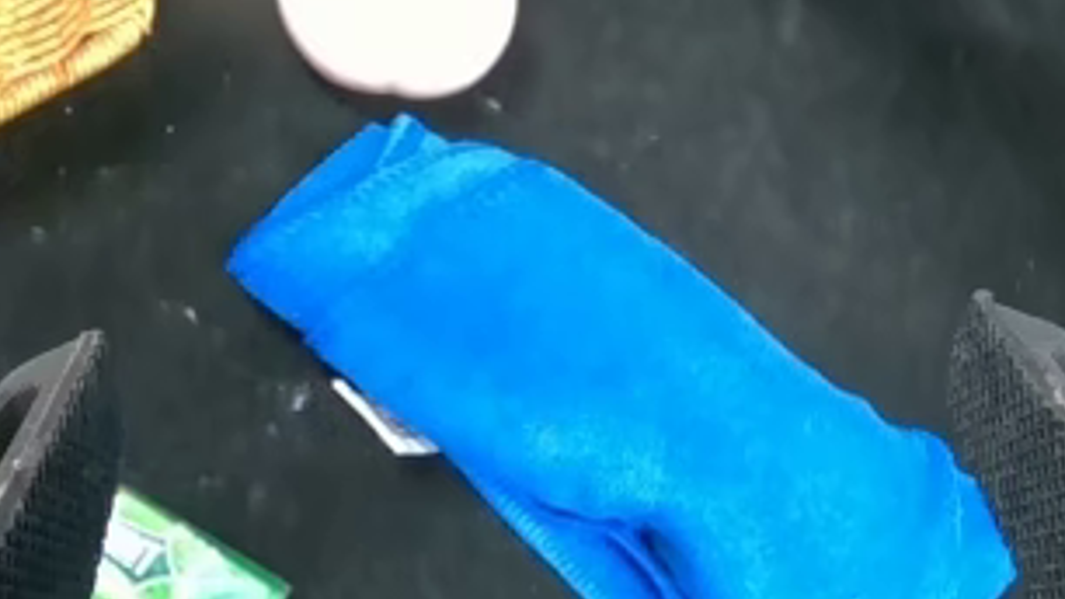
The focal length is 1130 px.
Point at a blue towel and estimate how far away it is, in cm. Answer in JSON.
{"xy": [763, 531], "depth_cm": 26.0}
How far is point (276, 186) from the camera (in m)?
0.324
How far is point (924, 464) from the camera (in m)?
0.276
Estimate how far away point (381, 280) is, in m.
0.283
